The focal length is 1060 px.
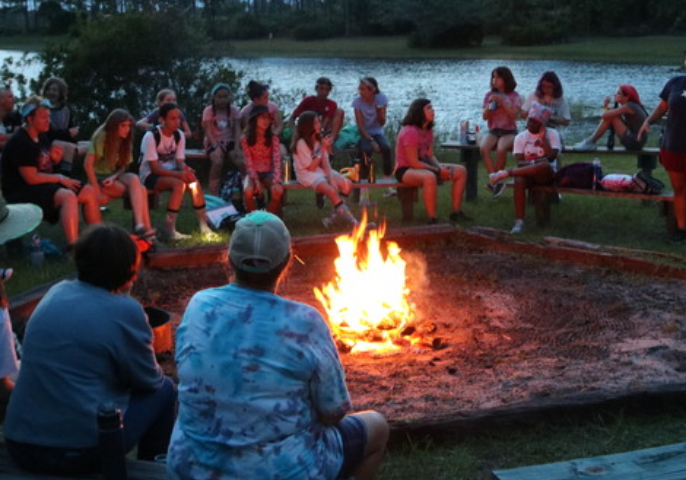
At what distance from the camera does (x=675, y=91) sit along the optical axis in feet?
32.1

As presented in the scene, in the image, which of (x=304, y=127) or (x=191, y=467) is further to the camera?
(x=304, y=127)

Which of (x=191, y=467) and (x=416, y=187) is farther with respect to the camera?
(x=416, y=187)

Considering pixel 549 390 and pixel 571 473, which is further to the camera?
pixel 549 390

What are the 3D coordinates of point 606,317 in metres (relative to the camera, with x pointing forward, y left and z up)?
(7.54, -1.89, -0.56)

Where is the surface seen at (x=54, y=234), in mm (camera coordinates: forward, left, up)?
(10875, 2853, 70)

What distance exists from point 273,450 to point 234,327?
0.43 meters

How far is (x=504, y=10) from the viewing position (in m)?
61.8

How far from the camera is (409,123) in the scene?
11.3m

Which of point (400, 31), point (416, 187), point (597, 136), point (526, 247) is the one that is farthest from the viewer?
point (400, 31)

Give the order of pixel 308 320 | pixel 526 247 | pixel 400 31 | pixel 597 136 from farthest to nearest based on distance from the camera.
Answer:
1. pixel 400 31
2. pixel 597 136
3. pixel 526 247
4. pixel 308 320

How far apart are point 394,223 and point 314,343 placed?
7590 mm

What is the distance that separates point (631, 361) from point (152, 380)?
11.1 feet

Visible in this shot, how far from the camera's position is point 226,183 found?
12404mm

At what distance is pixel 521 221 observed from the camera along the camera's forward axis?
1062 cm

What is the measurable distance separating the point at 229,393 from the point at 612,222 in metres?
8.01

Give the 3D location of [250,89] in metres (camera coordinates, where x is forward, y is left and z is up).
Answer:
(12.03, 1.04, 1.70)

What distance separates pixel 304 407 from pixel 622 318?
434 centimetres

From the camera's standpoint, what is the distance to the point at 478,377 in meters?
6.40

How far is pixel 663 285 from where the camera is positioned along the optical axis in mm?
8298

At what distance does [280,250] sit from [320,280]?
527 cm

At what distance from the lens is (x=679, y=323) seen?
730 centimetres

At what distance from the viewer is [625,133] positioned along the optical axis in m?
13.4
